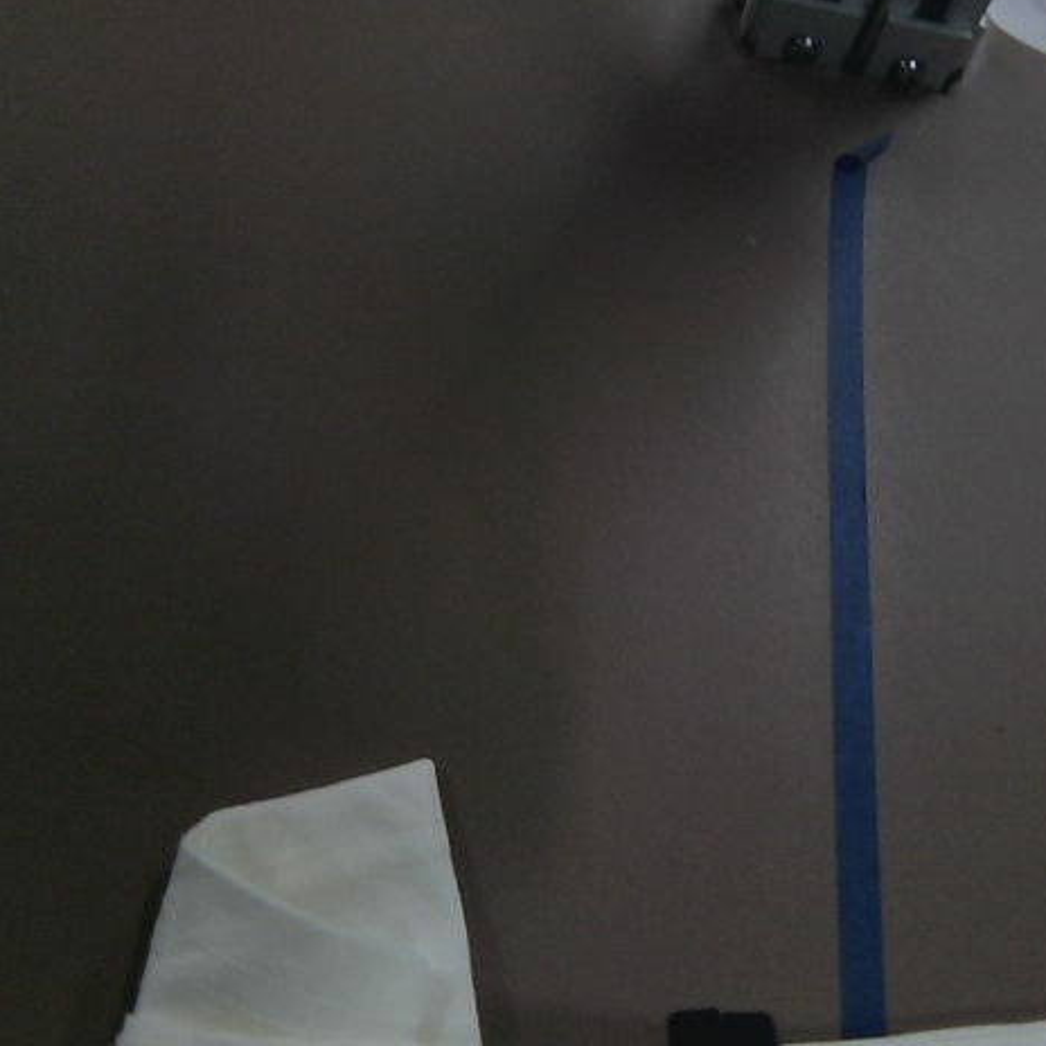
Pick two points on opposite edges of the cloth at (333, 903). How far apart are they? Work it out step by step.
Actual size ≈ 6.0 cm
Opposite edges: (163, 903), (458, 903)
Size in pixels = 458 - 163 = 295 px
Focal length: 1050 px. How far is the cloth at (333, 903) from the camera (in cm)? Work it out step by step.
Distance = focal length * actual size / size in pixels = 1050 * 6.0 / 295 = 21.4 cm
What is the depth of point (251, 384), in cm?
26.7
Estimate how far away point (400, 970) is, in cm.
22.0
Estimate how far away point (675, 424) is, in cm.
28.8
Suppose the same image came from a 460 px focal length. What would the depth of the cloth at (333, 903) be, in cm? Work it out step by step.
Distance = focal length * actual size / size in pixels = 460 * 6.0 / 295 = 9.4 cm
